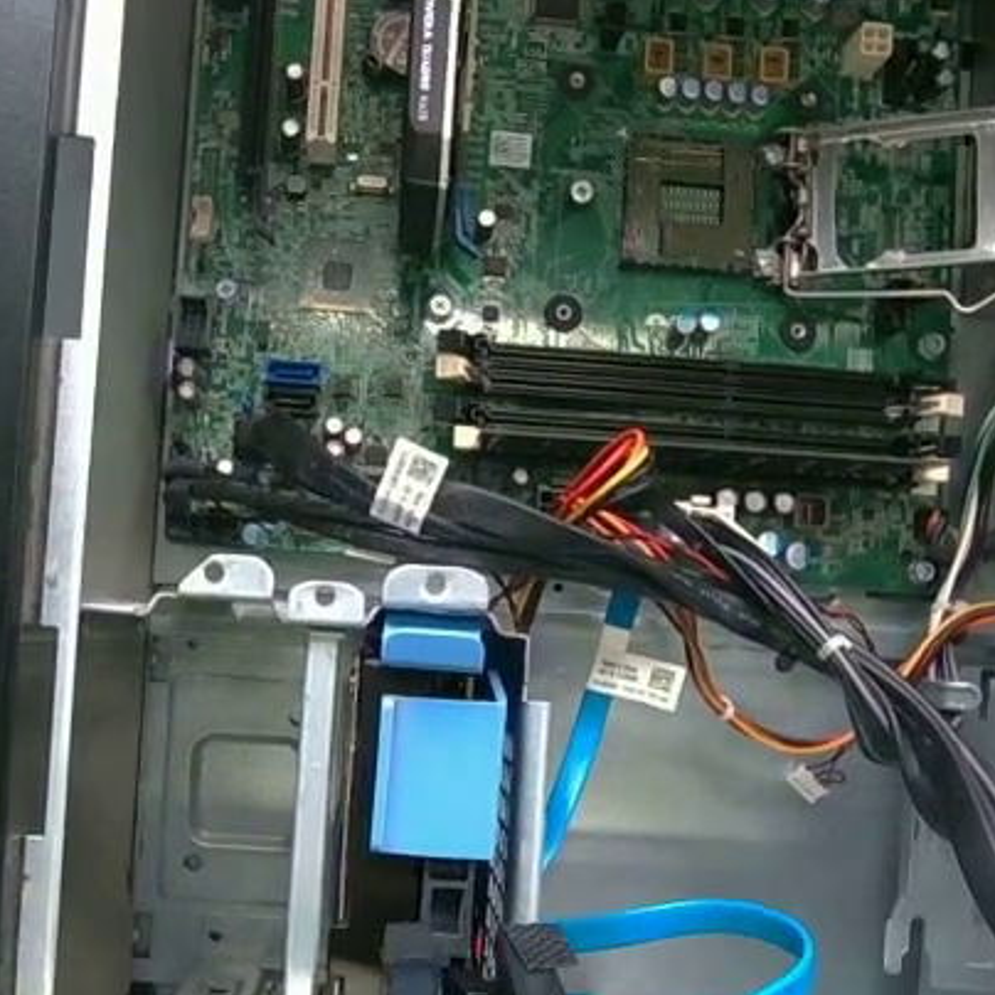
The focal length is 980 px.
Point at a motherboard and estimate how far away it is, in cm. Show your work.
Position in the image: (503, 227)
Opposite edges: (182, 244), (949, 295)
Apparent span = sqrt((949 - 182)^2 + (295 - 244)^2) = 769 px
Physical span: about 23.4 cm
Distance from the camera = focal length * physical span / apparent span = 980 * 23.4 / 769 = 29.8 cm
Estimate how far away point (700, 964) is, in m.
0.32
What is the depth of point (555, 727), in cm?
31.7
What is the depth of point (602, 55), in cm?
30.9
